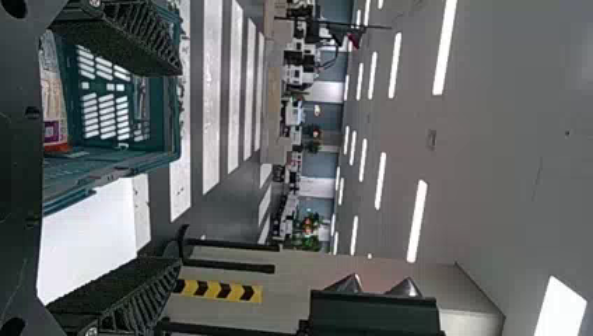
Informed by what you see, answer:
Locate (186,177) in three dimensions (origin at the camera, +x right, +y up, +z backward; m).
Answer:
(-0.998, -0.095, -2.752)

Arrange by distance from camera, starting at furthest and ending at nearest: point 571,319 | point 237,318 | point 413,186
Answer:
point 413,186 → point 237,318 → point 571,319

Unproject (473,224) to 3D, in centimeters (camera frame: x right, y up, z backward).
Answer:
(167.8, -55.2, -286.3)

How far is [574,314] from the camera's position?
1.741 metres

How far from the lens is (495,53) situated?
2.733 metres

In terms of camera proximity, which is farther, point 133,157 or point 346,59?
point 346,59

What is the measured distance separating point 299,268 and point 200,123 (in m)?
1.699

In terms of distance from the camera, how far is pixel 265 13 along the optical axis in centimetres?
585.1

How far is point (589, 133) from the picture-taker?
173.4 cm

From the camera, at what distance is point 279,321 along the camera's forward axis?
2449mm

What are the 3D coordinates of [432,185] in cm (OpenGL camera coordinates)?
(174.1, -24.2, -386.7)

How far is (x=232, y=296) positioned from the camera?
7.975ft

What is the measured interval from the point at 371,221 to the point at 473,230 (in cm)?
429.9

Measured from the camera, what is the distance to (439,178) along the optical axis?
369.9cm

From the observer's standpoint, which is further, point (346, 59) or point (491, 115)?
point (346, 59)

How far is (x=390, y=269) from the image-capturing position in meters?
2.928

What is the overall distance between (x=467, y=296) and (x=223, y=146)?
3026 millimetres

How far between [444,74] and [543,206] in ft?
7.433

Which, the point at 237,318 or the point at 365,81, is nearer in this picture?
the point at 237,318

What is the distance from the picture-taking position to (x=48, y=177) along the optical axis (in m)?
0.285

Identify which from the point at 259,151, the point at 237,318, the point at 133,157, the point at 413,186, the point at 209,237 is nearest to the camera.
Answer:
the point at 133,157

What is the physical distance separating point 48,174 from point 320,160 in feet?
39.242

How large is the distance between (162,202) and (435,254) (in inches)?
120.92
